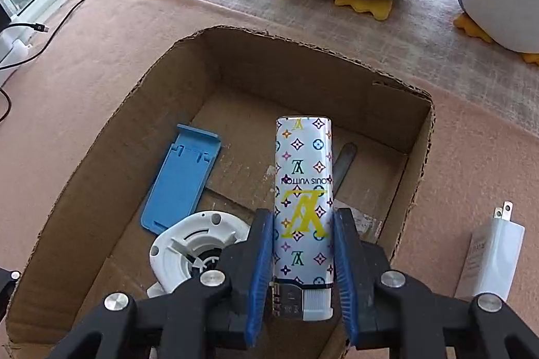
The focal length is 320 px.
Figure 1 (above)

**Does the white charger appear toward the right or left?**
right

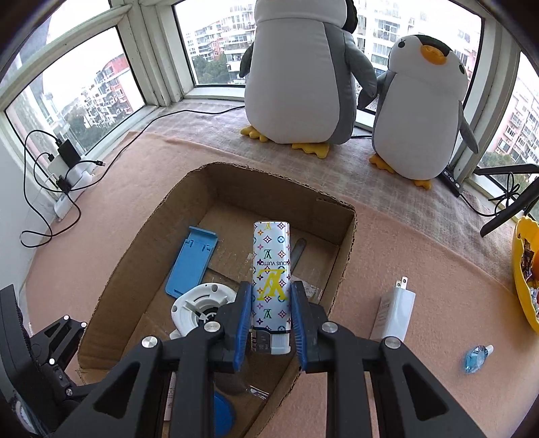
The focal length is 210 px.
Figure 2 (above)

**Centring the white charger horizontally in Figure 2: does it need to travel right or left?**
left

